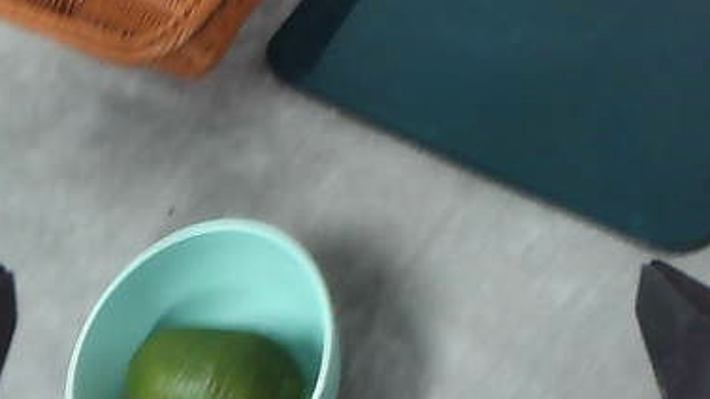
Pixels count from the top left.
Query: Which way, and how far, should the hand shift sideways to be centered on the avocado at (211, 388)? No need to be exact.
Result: 5 centimetres left.
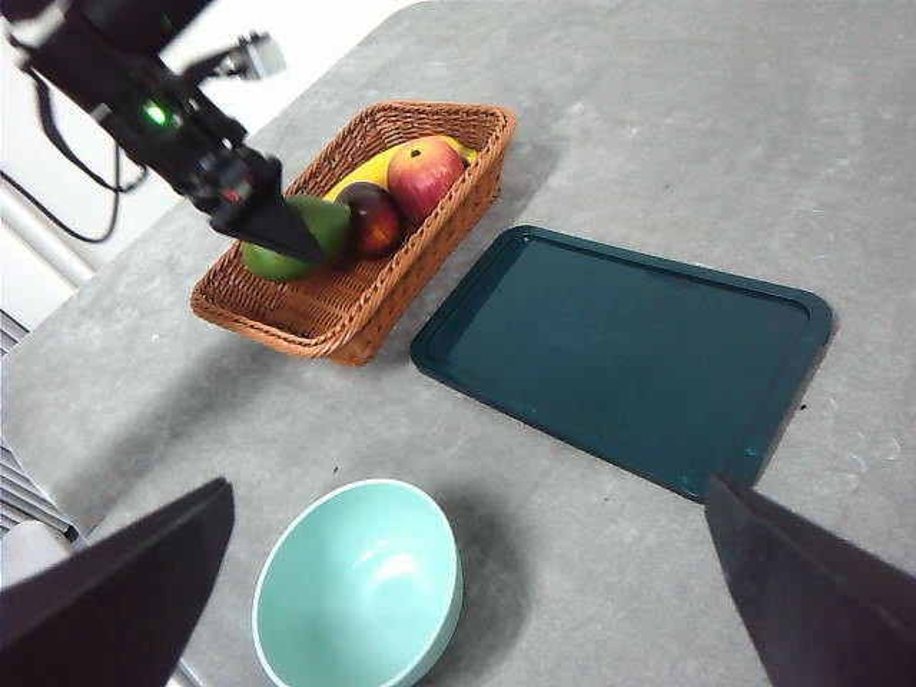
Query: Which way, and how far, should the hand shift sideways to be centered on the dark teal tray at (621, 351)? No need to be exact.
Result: 11 centimetres right.
